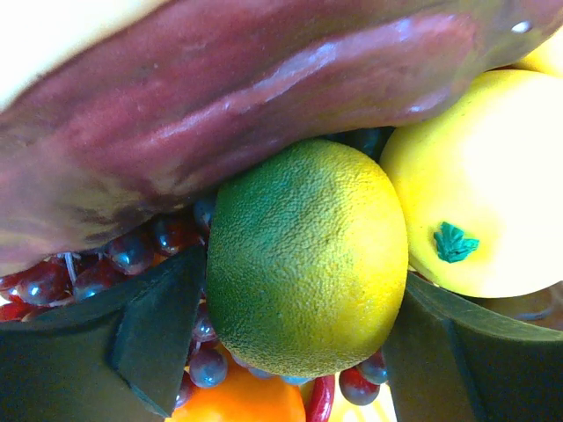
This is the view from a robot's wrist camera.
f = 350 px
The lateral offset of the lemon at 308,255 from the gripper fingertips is 0.3in to the right.
